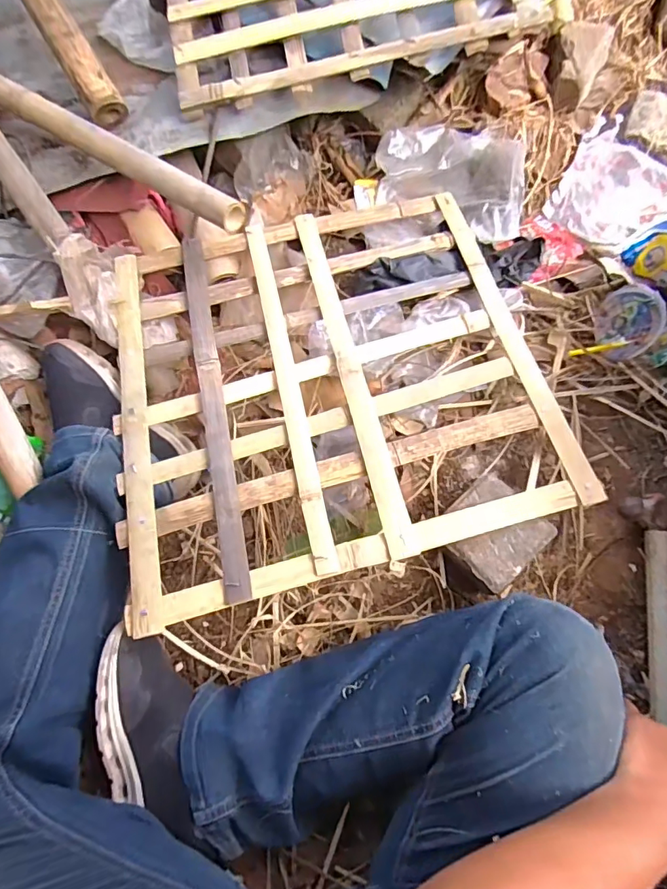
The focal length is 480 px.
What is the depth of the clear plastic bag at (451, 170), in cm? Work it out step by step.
Edge pixels: (377, 187), (525, 187)
Actual size ≈ 23.2 cm
Size in the image = 525 − 377 = 148 px
Distance = focal length × actual size / size in the image = 480 × 23.2 / 148 = 75.2 cm
